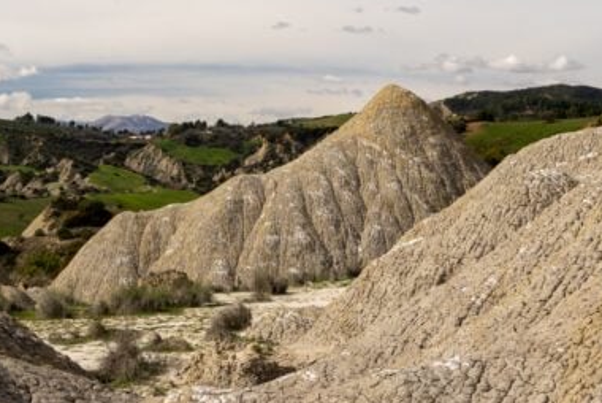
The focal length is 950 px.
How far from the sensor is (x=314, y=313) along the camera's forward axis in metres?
23.1

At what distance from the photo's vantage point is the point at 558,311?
12882mm

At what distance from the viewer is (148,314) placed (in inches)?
1208

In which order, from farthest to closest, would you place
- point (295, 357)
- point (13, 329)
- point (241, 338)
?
point (241, 338), point (295, 357), point (13, 329)

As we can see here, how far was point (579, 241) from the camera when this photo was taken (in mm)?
14445

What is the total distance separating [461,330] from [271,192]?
2500 centimetres

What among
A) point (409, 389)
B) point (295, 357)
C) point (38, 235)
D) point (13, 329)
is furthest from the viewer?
point (38, 235)

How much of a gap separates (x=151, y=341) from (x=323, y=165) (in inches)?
629

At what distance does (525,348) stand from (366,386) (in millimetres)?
2090

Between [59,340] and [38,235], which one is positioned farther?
[38,235]

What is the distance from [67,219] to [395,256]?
38.8m

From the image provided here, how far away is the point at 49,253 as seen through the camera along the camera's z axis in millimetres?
45975

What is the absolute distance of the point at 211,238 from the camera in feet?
123

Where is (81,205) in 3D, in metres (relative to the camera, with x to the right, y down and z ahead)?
(-14.02, 0.23, 59.73)

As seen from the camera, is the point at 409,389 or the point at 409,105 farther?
the point at 409,105

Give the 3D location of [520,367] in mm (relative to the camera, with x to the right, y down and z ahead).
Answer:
(2749, 2092, 12118)

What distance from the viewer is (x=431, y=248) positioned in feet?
67.5

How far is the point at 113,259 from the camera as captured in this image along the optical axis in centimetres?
3838

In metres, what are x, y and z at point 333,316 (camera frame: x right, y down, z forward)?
(0.71, 2.55, 21.07)

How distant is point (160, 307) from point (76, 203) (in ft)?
103

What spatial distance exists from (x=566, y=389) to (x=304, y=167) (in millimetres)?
28238

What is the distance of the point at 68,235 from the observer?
53881mm
